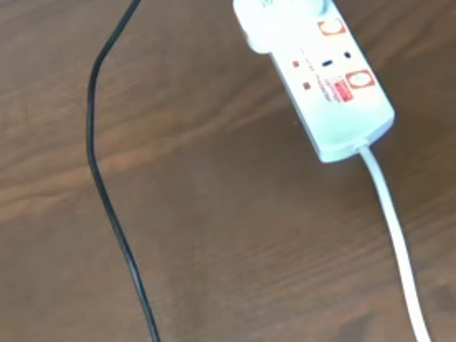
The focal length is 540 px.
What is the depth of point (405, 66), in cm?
43.5
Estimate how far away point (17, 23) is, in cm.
53.4
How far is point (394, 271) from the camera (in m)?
0.39
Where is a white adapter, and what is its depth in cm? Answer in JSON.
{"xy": [293, 23], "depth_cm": 41.5}
